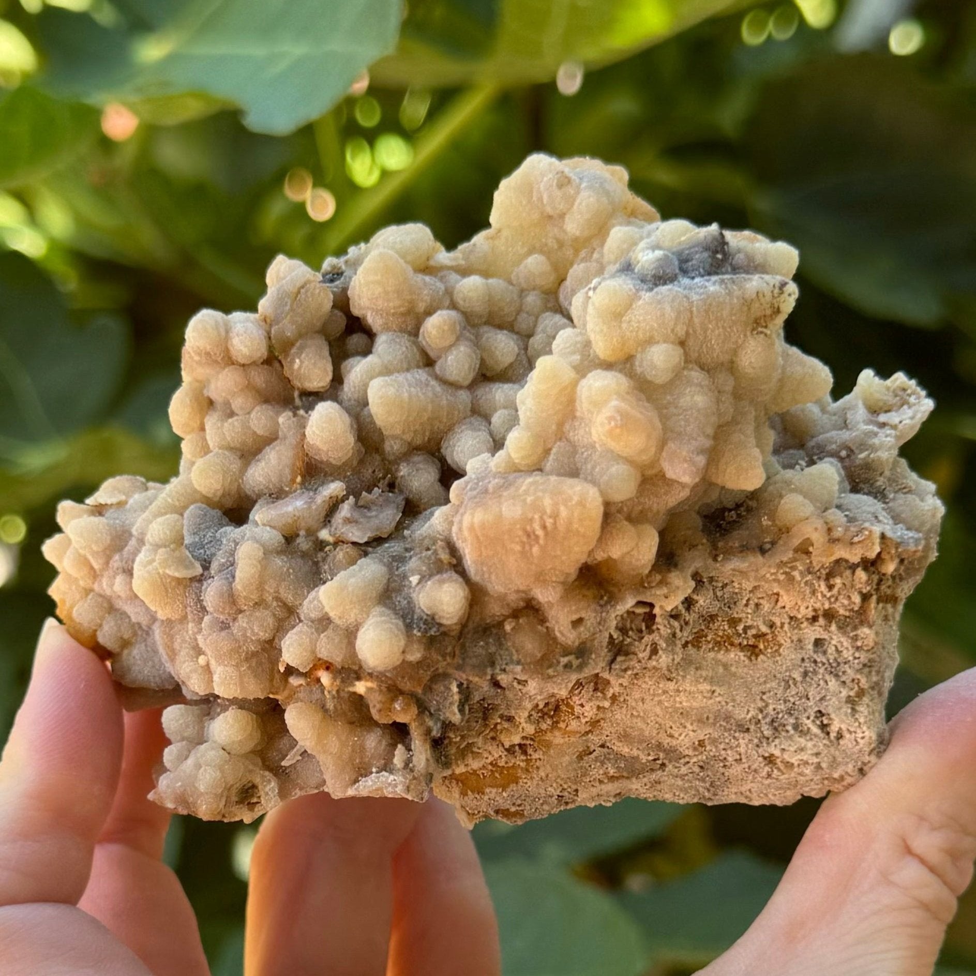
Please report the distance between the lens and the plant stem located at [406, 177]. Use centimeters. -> 37.1 cm.
